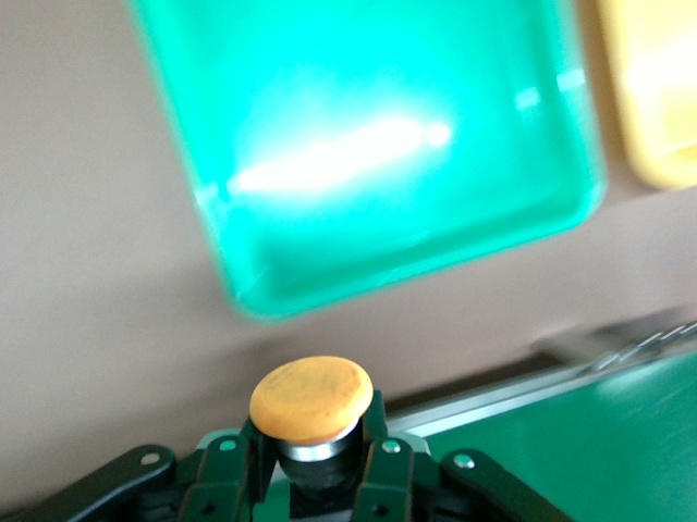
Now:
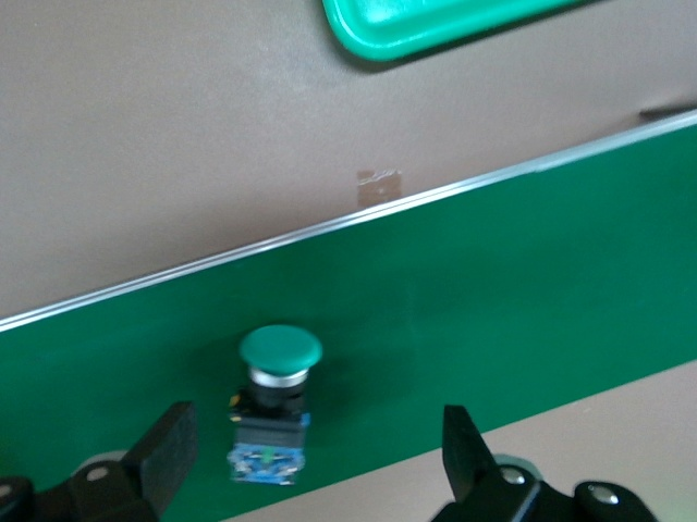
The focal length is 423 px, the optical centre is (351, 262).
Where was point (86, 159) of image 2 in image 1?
[18, 385]
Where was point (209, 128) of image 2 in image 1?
[132, 359]
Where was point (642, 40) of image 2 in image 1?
[532, 281]
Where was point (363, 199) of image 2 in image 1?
hidden
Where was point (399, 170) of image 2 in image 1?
hidden
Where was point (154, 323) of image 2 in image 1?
out of view
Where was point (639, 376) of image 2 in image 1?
out of view
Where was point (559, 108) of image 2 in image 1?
[458, 338]
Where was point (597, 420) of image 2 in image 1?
out of view
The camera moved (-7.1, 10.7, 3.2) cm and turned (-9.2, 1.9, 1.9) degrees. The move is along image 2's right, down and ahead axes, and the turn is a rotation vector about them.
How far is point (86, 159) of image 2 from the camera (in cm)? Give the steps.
Same point in image 1: (18, 385)
Lens distortion: small
Without the rotation = (18, 385) rotated by (9.2, -1.9, -1.9) degrees = (10, 327)
Disparity in y = 327 − 159 = 168 px
Pixels from centre = 327 − 262 = 65 px
Depth = (focal length × move down − pixels from centre × move ahead) / disparity = (423 × 10.7 − 65 × 3.2) / 168 = (4526.1 − 208) / 168 = 4318.1 / 168 = 25.7 cm
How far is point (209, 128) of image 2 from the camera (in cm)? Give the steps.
Same point in image 1: (132, 359)
Lens distortion: small
Without the rotation = (132, 359) rotated by (9.2, -1.9, -1.9) degrees = (122, 298)
Disparity in y = 298 − 128 = 170 px
Pixels from centre = 298 − 262 = 36 px
Depth = (focal length × move down − pixels from centre × move ahead) / disparity = (423 × 10.7 − 36 × 3.2) / 170 = (4526.1 − 115.2) / 170 = 4410.9 / 170 = 25.9 cm
